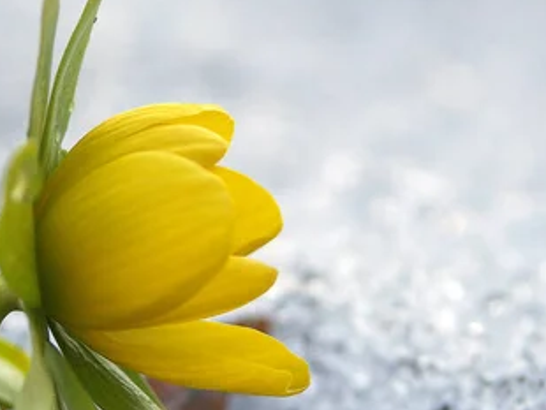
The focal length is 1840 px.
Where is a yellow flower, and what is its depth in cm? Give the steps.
Pixel: (162, 252)
Edge pixels: (99, 125), (243, 393)
Apparent size = √((243 - 99)² + (393 - 125)²) = 304 px
Actual size ≈ 2.1 cm
Depth = focal length · actual size / apparent size = 1840 · 2.1 / 304 = 12.7 cm
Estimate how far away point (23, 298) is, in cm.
12.6
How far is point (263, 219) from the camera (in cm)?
13.2
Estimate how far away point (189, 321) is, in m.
0.129
